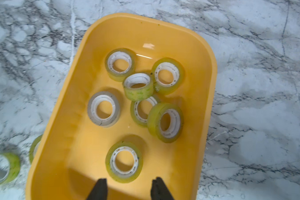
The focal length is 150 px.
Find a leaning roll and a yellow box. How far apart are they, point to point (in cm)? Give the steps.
Leaning roll: at (166, 121), depth ≈ 21.9 cm
Yellow box: at (64, 158), depth ≈ 20.4 cm
Difference across the image ≈ 15.0 cm
Depth difference = 21.9 - 20.4 = 1.5 cm
Total distance = sqrt(difference across the image^2 + depth difference^2) = sqrt(15.0^2 + 1.5^2) = 15.1 cm
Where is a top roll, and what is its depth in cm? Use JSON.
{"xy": [138, 86], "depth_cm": 22.1}
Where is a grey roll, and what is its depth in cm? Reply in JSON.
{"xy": [103, 109], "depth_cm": 22.7}
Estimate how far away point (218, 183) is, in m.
0.21
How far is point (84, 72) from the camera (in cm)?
19.9
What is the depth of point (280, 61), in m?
0.25
